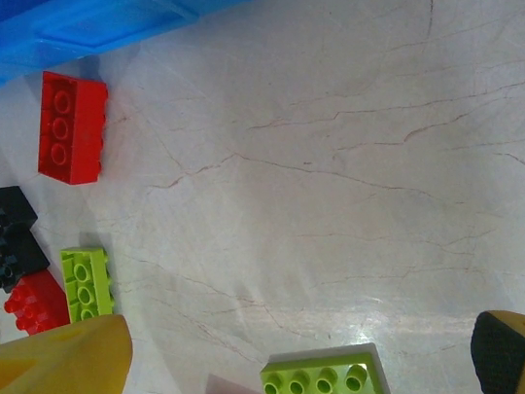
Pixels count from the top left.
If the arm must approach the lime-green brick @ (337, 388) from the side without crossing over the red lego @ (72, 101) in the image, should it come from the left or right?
right
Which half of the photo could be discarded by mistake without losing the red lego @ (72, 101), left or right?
right
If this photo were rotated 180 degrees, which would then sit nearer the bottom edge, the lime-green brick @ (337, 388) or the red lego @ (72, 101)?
the red lego
